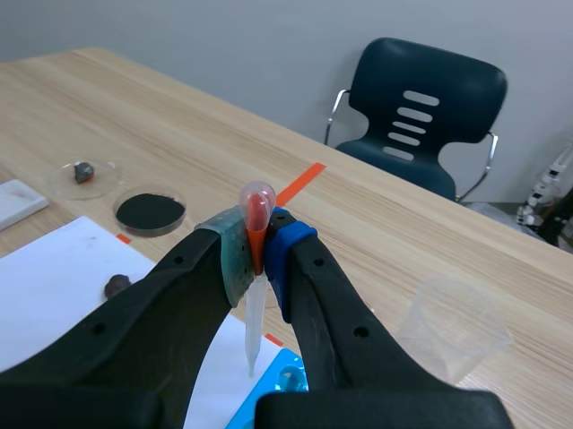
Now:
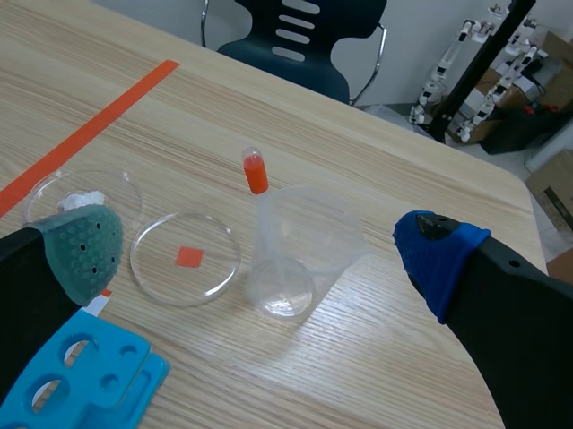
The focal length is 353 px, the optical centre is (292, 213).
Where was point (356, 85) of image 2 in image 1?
[463, 185]
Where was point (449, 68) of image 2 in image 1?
[563, 171]
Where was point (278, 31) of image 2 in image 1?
[390, 134]
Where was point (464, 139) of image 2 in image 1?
out of view
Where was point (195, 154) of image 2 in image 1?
[340, 240]
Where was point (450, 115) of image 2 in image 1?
[565, 218]
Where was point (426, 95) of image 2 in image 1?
[536, 196]
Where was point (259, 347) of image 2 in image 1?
hidden
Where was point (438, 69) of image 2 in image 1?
[551, 172]
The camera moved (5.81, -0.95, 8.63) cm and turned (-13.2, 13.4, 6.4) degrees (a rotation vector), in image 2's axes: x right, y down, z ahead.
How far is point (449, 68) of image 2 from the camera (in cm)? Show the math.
Match in image 1: (563, 171)
Lens distortion: small
Corrected for the turn = (563, 171) rotated by (13.2, -13.4, -6.4) degrees = (452, 72)
Parallax in y = 72 - 68 = 4 px, too small to triangulate
Depth by eye ~ 158.0 cm
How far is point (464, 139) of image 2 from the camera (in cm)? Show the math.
Match in image 1: out of view, so can't triangulate
Depth by eye ~ 172.9 cm
